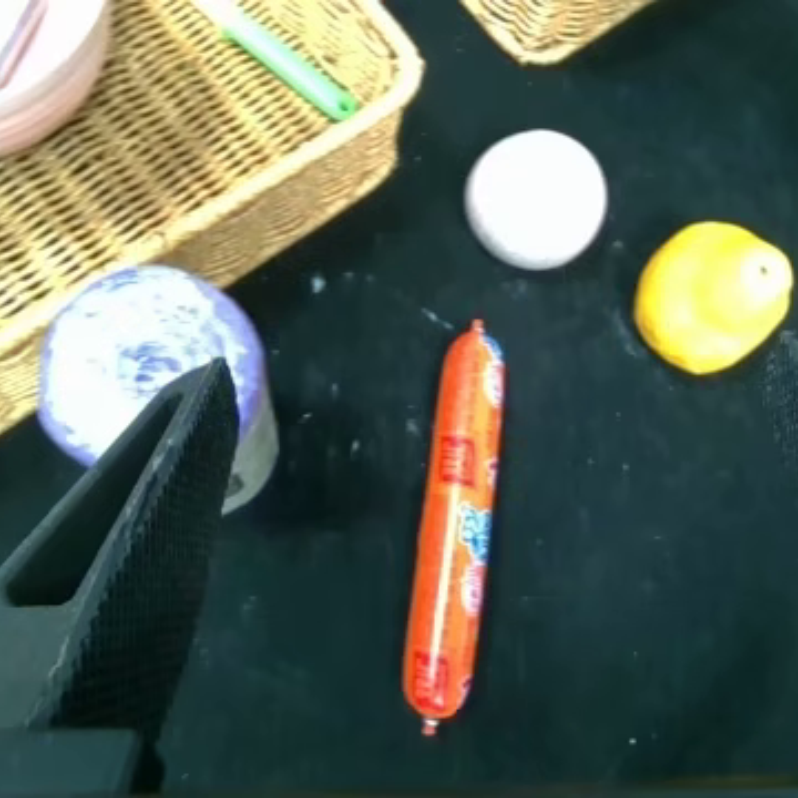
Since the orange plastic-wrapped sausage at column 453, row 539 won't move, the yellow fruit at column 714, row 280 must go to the left in the image to meet it.
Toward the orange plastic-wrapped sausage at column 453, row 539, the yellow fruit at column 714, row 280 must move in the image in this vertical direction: down.
